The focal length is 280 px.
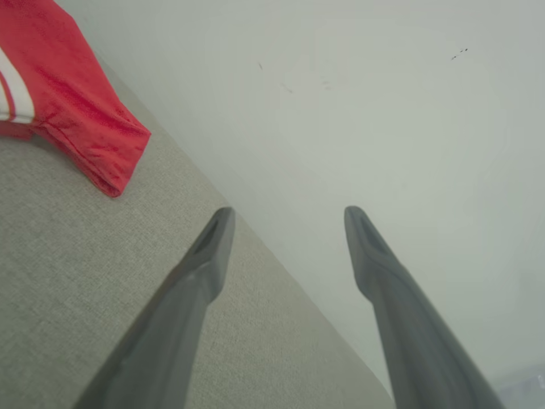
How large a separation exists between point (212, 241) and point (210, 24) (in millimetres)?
581

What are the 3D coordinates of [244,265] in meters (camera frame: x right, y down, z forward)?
(-0.039, 0.085, 0.397)

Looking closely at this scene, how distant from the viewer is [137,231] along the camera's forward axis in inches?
10.64

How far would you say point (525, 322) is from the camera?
0.807 m

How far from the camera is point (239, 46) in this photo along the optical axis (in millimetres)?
544

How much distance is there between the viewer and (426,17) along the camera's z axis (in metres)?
0.493

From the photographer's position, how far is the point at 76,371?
6.94 inches

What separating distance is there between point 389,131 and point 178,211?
1.569ft

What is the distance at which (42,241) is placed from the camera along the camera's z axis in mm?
198

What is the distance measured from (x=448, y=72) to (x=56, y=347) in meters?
0.707

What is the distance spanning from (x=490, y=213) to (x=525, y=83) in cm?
31.6

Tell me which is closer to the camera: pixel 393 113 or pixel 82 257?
pixel 82 257

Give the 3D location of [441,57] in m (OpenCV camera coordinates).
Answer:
(0.344, -0.301, 0.520)

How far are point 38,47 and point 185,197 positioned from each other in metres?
0.203

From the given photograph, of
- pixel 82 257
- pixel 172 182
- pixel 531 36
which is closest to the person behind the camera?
pixel 82 257

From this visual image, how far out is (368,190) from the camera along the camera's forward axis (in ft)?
2.142

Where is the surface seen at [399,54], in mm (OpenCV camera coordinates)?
(254, -302, 526)

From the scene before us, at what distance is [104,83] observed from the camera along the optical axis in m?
0.245

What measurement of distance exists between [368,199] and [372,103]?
0.226m

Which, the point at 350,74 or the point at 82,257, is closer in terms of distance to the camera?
the point at 82,257

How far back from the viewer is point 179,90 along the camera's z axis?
0.588 metres

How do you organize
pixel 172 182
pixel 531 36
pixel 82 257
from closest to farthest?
pixel 82 257, pixel 172 182, pixel 531 36

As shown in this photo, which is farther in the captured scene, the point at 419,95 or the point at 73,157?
the point at 419,95
